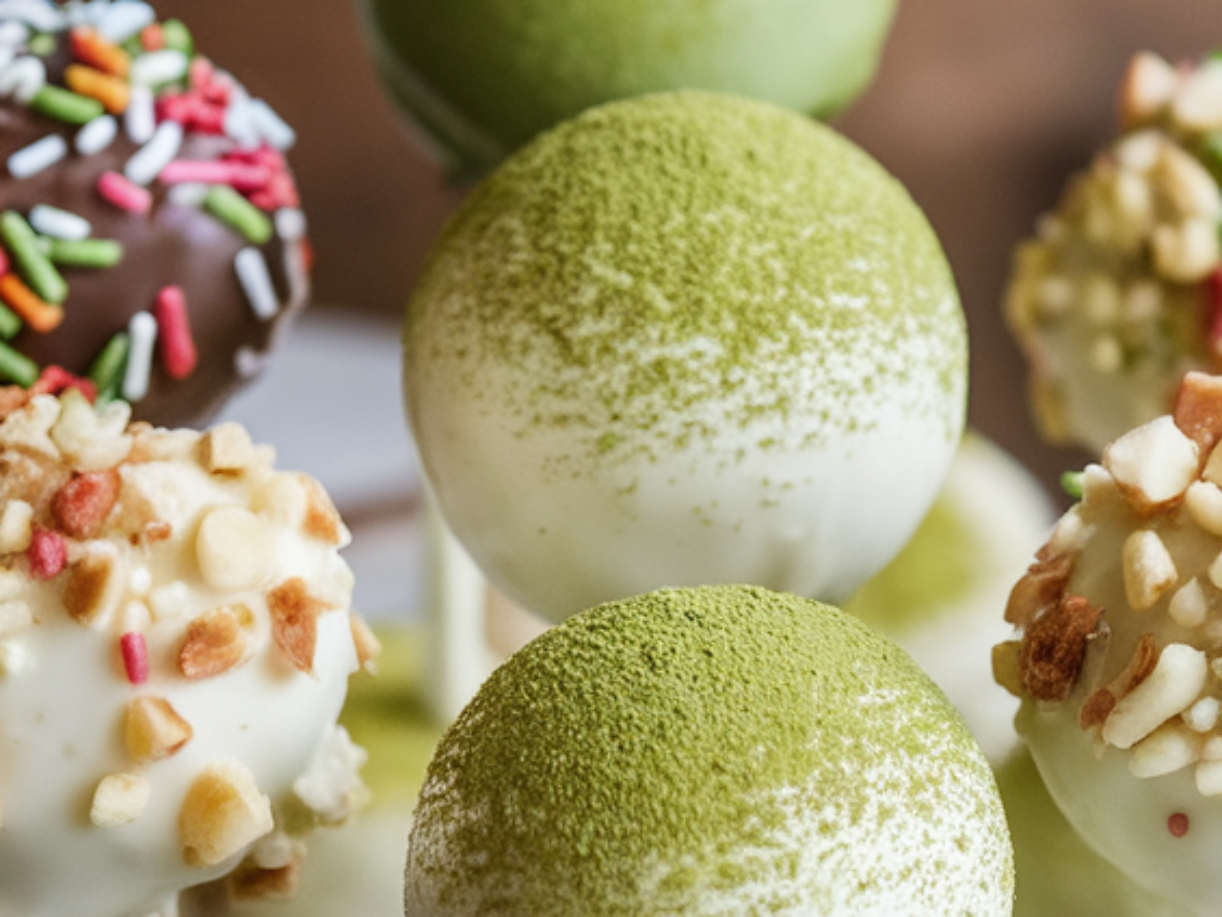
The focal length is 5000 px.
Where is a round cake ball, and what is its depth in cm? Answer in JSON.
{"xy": [706, 881], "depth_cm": 31.9}
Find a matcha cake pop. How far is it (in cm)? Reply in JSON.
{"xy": [686, 357], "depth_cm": 34.7}
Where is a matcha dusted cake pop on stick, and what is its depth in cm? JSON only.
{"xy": [100, 703], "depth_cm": 33.5}
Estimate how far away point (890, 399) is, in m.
0.352
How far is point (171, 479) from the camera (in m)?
0.341
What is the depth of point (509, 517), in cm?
35.5
